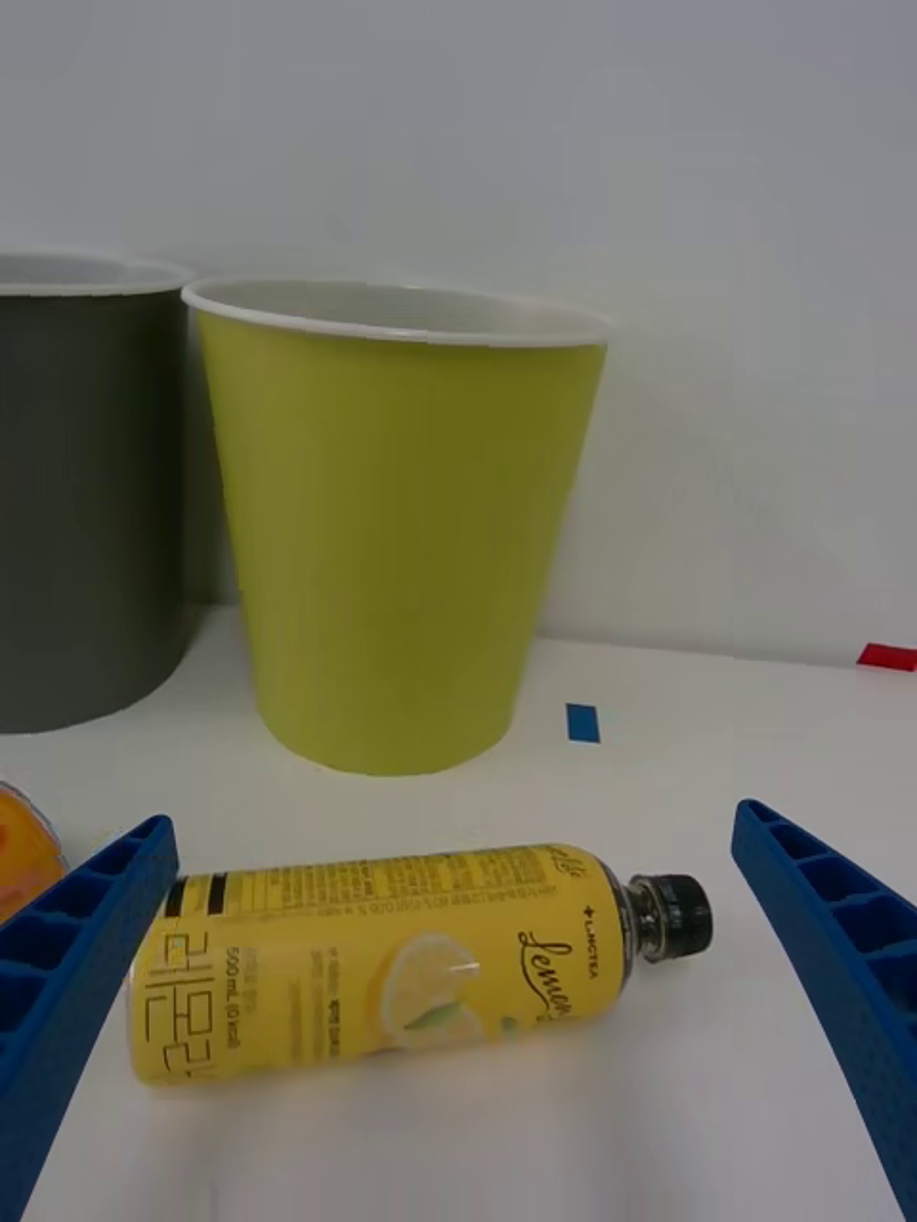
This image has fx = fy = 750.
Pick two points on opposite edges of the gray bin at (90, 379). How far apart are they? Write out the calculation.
Actual span ~ 26.9 cm
Edge pixels: (93, 258), (93, 716)
Apparent span = 716 - 258 = 458 px
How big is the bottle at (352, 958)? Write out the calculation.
Actual span ~ 20.7 cm
Edge pixels: (128, 988), (710, 911)
Apparent span = sqrt((710 - 128)**2 + (988 - 911)**2) = 587 px
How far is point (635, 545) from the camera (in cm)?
52.5
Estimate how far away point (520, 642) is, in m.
0.42
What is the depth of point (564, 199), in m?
0.42
